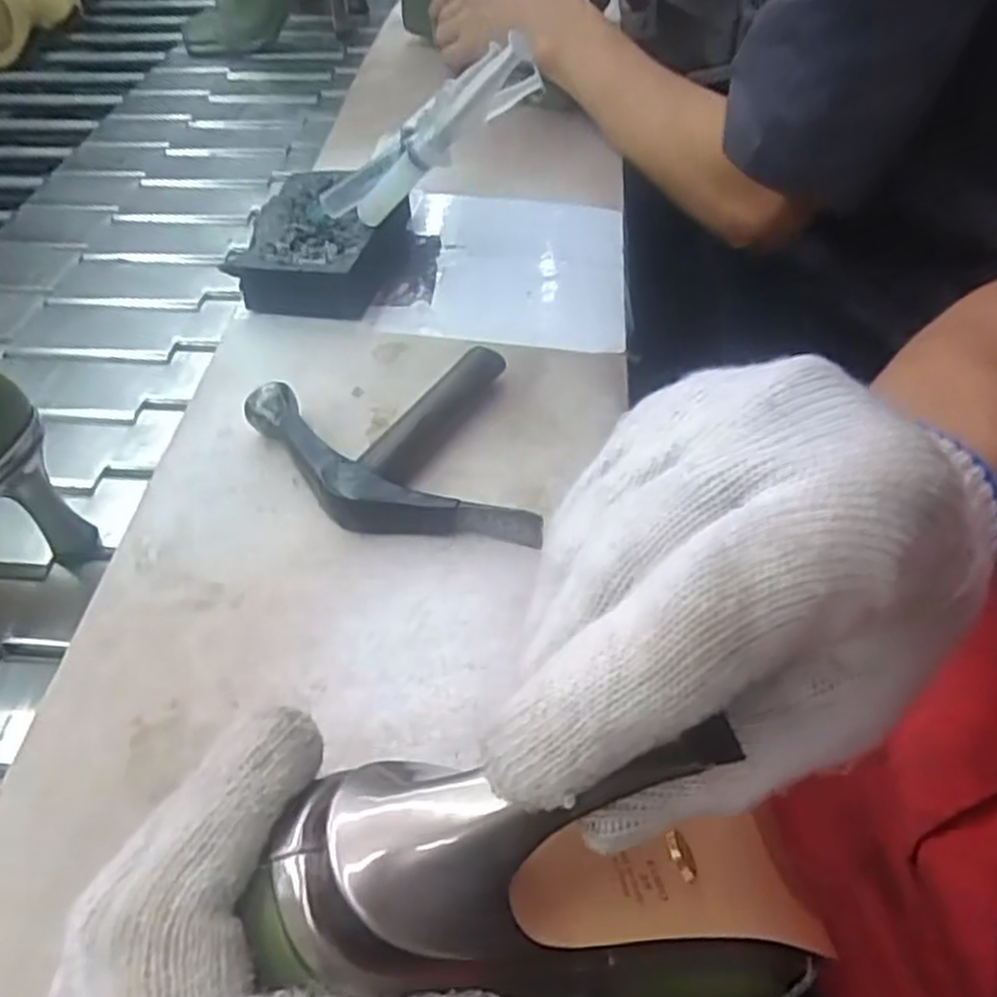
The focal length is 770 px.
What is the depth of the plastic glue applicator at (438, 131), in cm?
43.6
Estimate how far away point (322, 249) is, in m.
0.49
